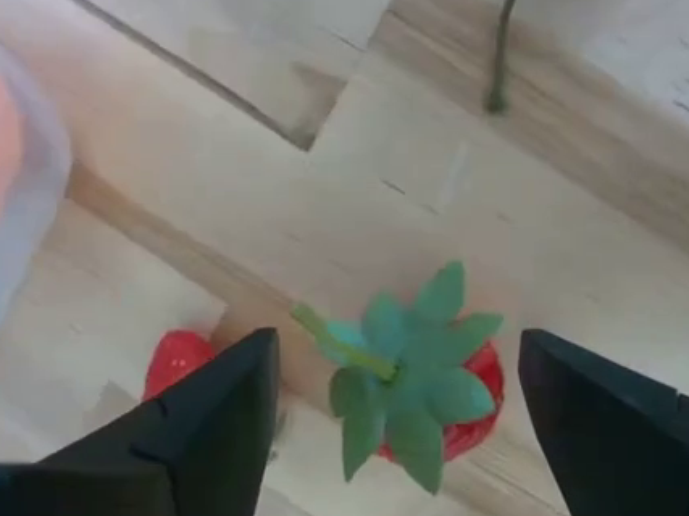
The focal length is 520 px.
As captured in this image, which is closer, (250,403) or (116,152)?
(250,403)

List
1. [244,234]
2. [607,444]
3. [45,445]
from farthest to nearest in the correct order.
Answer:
1. [45,445]
2. [244,234]
3. [607,444]

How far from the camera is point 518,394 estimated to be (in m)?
0.118

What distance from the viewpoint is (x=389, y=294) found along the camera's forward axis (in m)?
0.117

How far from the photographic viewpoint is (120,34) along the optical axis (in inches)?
4.57

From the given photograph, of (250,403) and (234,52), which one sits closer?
(250,403)

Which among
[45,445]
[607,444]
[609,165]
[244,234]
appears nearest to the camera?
[607,444]

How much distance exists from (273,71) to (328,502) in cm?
11.1

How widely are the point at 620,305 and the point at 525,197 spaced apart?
0.099 feet

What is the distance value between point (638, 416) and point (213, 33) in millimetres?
104

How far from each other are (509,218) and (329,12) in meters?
0.054

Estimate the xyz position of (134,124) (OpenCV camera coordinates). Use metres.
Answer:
(-0.048, -0.030, 0.122)

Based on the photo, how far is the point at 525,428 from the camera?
121mm

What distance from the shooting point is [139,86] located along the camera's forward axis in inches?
4.67

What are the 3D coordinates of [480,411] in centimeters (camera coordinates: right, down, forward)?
(2.3, 2.7, 8.9)

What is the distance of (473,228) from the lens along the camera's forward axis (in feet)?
0.357

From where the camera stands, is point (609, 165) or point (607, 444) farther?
point (609, 165)

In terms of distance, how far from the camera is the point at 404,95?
0.342 ft

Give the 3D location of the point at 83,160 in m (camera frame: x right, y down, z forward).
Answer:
(-0.063, -0.023, 0.129)

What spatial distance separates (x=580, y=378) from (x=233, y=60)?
9.1 cm

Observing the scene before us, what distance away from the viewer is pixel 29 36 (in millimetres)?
122

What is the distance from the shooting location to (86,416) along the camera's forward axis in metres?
0.157
